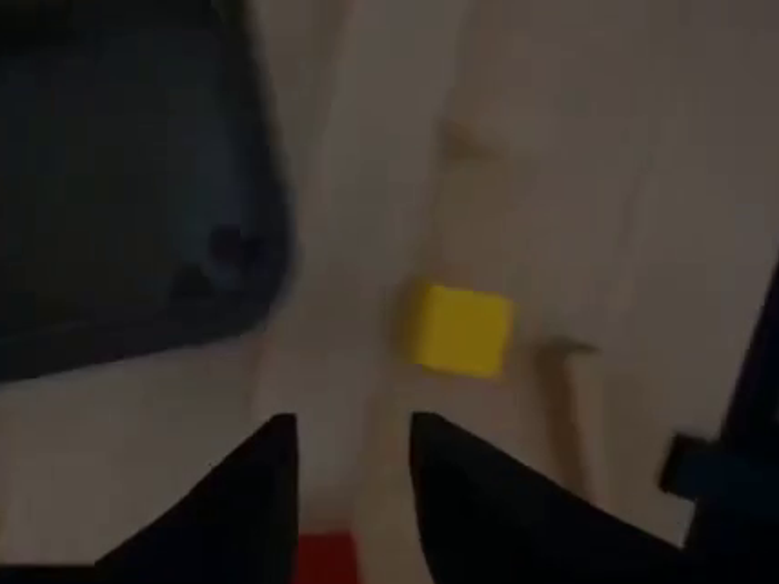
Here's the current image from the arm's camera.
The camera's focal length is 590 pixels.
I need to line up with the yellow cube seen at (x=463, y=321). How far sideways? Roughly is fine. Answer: 2 in right
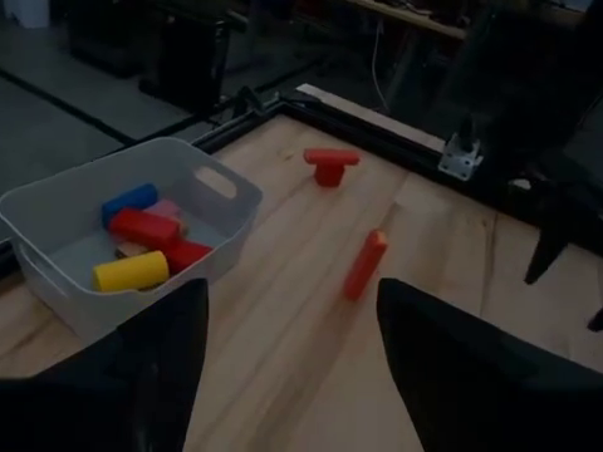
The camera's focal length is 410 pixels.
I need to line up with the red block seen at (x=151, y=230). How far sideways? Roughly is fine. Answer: 4 in left
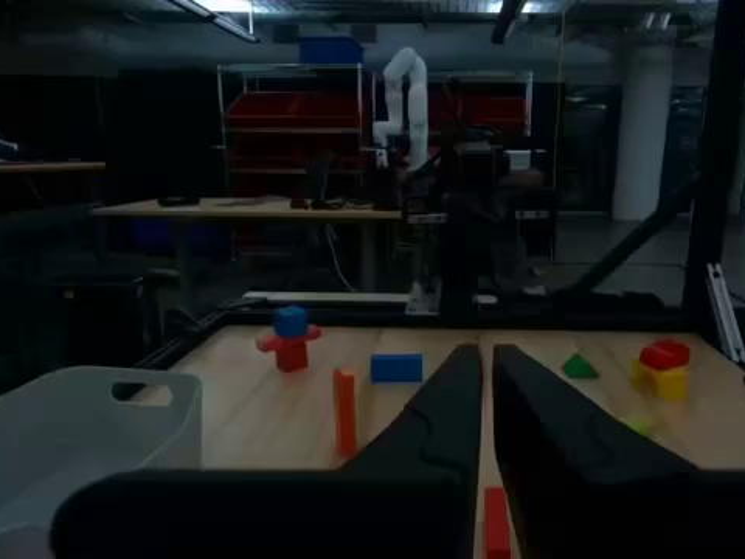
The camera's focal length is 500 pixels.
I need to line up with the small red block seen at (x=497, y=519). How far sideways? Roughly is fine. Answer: 1 in right
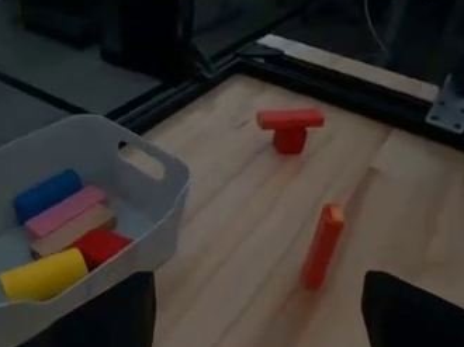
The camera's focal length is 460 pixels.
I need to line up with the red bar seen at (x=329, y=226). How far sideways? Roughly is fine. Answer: 3 in right
